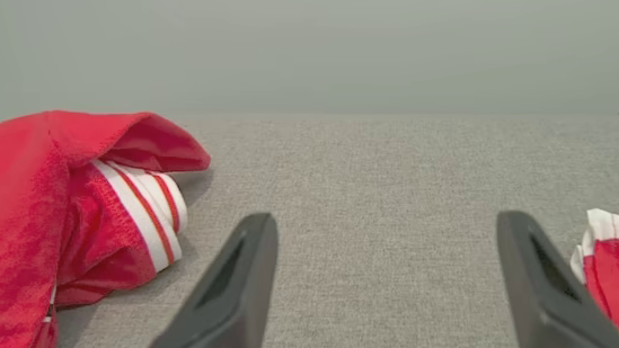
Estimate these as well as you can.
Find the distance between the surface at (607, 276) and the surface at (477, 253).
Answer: 7 cm
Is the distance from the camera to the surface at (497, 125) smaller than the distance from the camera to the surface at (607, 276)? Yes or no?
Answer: no
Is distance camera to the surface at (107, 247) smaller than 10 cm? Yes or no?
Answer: no
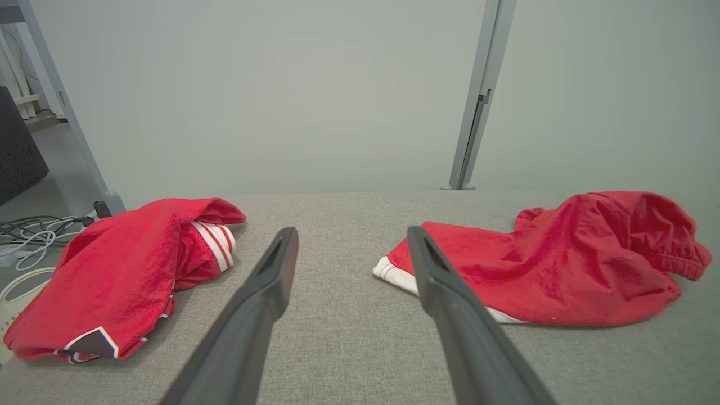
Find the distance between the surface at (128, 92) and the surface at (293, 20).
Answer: 41 cm
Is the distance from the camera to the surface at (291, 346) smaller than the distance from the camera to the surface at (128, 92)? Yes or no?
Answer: yes
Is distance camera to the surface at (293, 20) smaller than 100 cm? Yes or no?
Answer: yes
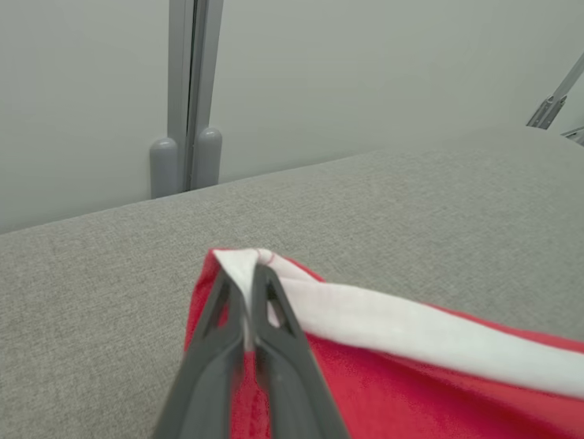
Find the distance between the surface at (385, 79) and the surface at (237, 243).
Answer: 58 cm
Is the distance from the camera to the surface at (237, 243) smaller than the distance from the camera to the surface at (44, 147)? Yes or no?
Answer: yes
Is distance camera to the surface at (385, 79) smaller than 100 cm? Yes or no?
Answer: yes
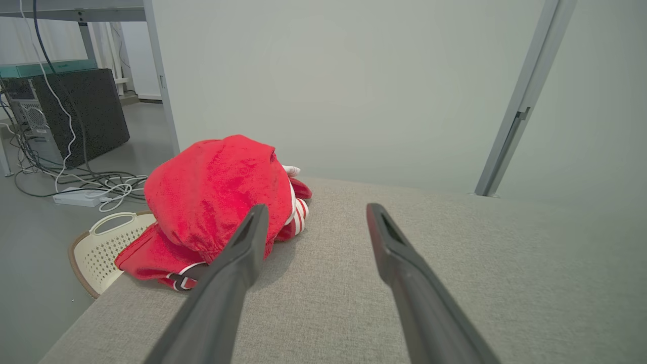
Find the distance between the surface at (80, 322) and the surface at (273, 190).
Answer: 23 cm
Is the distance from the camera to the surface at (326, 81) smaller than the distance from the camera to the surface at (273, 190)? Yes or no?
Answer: no
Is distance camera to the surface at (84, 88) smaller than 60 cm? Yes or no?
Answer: no
